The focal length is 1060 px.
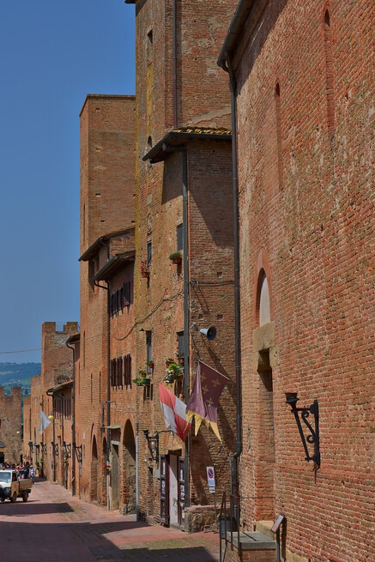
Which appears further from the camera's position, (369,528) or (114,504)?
(114,504)

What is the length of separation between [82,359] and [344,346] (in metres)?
38.3

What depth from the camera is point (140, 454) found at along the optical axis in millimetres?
35838

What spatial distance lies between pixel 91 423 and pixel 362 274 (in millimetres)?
36144

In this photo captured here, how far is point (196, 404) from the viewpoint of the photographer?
24.1 metres

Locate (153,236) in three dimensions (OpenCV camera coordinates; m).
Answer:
(-1.06, -1.38, 32.67)

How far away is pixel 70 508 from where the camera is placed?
46.0m

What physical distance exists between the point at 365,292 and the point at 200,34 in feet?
65.6

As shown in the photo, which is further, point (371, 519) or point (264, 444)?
point (264, 444)

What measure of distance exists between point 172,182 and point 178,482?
8.58 m

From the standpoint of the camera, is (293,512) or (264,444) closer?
(293,512)

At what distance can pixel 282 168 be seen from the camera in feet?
60.3

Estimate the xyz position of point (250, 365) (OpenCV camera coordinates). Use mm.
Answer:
(1292, 1734, 22086)

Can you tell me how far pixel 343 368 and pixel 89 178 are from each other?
1420 inches

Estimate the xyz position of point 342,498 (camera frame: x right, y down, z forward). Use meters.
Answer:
(2.11, 2.95, 14.65)

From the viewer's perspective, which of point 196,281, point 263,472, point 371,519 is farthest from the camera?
point 196,281

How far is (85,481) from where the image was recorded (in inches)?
2022

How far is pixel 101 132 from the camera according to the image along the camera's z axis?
49.6m

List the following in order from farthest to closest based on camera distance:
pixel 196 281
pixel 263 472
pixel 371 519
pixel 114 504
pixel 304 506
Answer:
pixel 114 504 → pixel 196 281 → pixel 263 472 → pixel 304 506 → pixel 371 519

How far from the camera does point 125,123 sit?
163 ft

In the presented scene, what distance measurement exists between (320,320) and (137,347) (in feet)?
63.7

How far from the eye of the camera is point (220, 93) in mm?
31888

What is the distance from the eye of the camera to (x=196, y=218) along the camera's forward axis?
2932 cm
